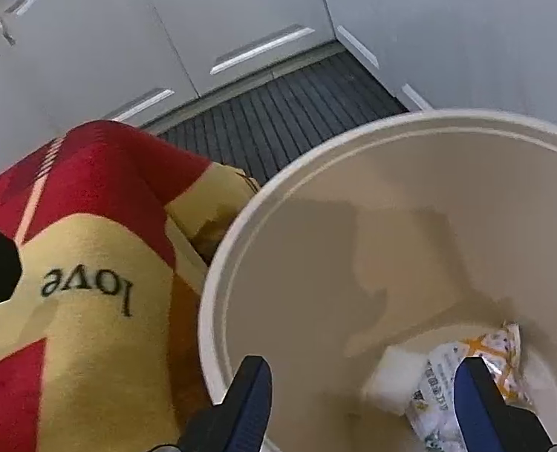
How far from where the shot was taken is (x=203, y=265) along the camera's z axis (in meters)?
0.368

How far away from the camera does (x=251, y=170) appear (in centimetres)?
112.5

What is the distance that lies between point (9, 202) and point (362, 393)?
14.10 inches

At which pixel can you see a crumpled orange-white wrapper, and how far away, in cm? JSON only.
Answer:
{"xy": [437, 398], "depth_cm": 38.8}

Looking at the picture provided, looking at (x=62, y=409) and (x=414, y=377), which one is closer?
(x=62, y=409)

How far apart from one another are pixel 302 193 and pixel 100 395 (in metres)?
0.192

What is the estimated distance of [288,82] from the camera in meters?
1.360

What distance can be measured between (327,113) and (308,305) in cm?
90.7

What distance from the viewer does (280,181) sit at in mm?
307

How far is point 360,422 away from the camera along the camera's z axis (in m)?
0.394

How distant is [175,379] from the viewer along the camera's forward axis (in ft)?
0.739

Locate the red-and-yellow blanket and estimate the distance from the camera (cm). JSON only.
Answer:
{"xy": [85, 321], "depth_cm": 19.7}

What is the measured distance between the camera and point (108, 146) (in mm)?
311

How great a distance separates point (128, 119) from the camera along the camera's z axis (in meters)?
1.381

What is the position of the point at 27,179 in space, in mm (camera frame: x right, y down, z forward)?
(-202, -38, 325)

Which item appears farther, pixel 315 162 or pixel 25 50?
pixel 25 50

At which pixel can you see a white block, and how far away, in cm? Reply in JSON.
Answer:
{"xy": [389, 384], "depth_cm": 42.4}

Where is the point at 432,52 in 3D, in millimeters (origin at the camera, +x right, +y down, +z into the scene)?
(244, -291, 687)

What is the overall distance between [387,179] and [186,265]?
0.521 ft

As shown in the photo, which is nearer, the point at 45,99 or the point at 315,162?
the point at 315,162
